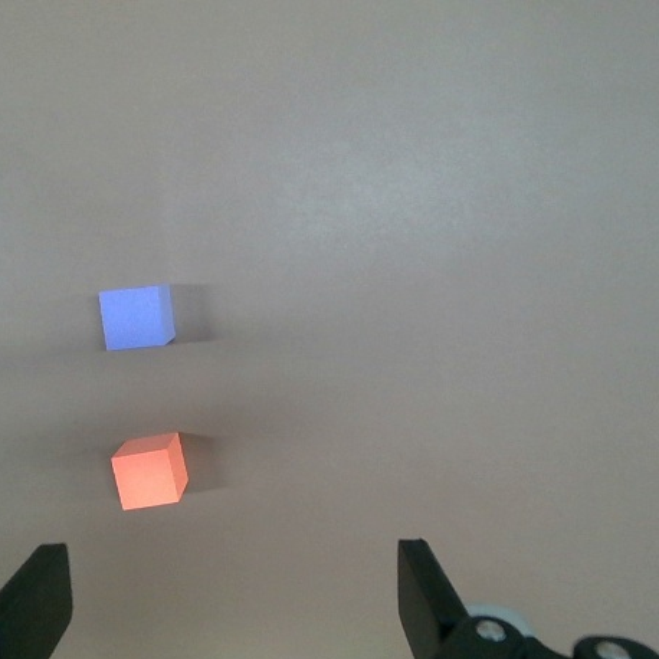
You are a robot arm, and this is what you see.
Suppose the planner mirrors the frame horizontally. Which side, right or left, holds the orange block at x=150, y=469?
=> right
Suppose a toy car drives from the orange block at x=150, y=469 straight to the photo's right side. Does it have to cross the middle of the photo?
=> yes
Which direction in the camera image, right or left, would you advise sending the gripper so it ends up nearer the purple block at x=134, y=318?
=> left
